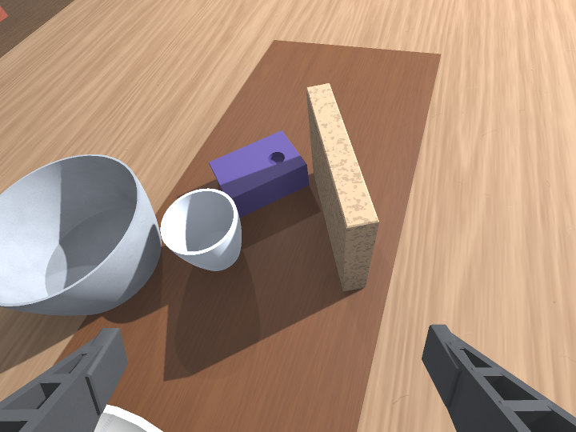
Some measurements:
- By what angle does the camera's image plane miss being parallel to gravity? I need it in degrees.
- 56 degrees
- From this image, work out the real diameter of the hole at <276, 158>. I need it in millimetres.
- 16 millimeters
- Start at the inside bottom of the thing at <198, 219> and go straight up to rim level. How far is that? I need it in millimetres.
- 49 millimeters
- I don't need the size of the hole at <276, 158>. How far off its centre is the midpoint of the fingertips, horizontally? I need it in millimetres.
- 186 millimeters
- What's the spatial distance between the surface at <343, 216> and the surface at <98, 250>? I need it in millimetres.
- 242 millimeters
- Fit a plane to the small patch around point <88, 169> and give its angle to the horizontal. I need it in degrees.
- 83 degrees
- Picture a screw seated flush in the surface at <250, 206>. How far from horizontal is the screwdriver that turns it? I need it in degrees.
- 0 degrees
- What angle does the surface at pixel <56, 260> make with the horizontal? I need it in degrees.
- 0 degrees
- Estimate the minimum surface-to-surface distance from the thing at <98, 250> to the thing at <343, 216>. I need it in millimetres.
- 139 millimeters
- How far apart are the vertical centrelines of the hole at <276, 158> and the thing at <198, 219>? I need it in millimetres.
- 95 millimeters
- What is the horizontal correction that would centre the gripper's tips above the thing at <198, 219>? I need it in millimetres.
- 130 millimeters
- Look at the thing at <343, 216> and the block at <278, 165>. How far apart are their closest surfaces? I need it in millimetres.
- 7 millimeters
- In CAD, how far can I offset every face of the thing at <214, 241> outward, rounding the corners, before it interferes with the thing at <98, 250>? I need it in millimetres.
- 13 millimeters
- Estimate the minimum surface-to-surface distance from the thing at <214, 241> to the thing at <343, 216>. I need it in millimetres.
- 69 millimeters
